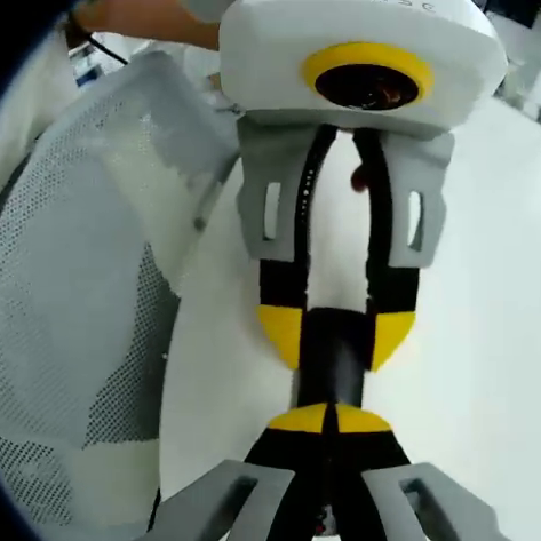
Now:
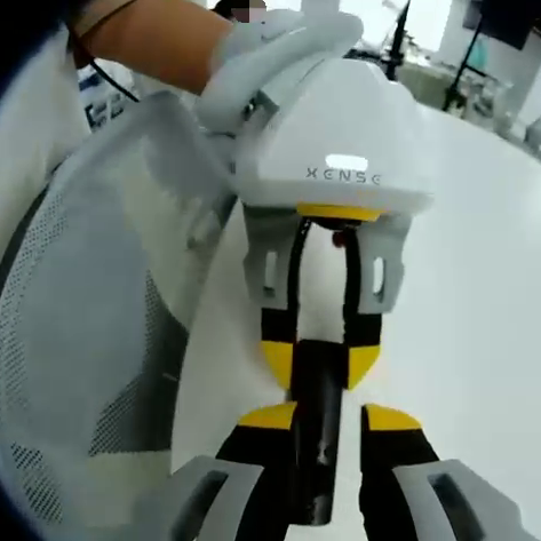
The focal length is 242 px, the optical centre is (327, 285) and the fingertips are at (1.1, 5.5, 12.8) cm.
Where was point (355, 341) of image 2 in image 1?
[383, 307]
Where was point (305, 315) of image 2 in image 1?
[318, 277]
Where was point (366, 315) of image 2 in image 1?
[399, 269]
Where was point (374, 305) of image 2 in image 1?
[410, 256]
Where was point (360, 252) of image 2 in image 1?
[391, 179]
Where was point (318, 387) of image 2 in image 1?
[334, 364]
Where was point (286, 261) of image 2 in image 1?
[293, 192]
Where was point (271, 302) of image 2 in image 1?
[273, 252]
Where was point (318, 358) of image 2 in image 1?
[334, 329]
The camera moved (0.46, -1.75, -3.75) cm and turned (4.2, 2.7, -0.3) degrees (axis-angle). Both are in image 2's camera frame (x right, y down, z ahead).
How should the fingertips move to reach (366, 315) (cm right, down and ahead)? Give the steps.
Match in image 1: (399, 269)
Lens distortion: small
Corrected for the turn = (399, 269) rotated by (-4.2, -2.7, 0.3) degrees = (387, 287)
Shift in y = 287 - 315 = -28 px
Pixels from centre = 287 - 285 = 2 px
Depth = (focal length * move down - pixels from centre * move ahead) / shift = (242 * (-1.75) - 2 * (-3.75)) / (-28) = (-423.5 - (-7.5)) / (-28) = -416 / (-28) = 14.9 cm
Right of the camera = (x - centre x) * depth / focal length = (366 - 327) * 14.9 / 242 = 2.4 cm
Down from the camera = (y - centre y) * depth / focal length = (315 - 285) * 14.9 / 242 = 1.8 cm
From the fingertips = (right, down, depth) - fingertips = (2.4, 1.8, 14.9) - (1.1, 5.5, 12.8) = (1.3, -3.7, 2.1) cm
Is that point where the fingertips would close? no
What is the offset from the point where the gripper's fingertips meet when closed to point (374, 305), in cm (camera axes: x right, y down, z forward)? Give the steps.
Match in image 1: (410, 256)
Lens distortion: too large to triangulate
Depth by eye: about 14.6 cm
Right of the camera = (x - centre x) * depth / focal length = (374 - 327) * 14.6 / 242 = 2.8 cm
Down from the camera = (y - centre y) * depth / focal length = (305 - 285) * 14.6 / 242 = 1.2 cm
From the fingertips = (right, down, depth) - fingertips = (2.8, 1.2, 14.6) - (1.1, 5.5, 12.8) = (1.7, -4.3, 1.8) cm
Is that point where the fingertips would close? no
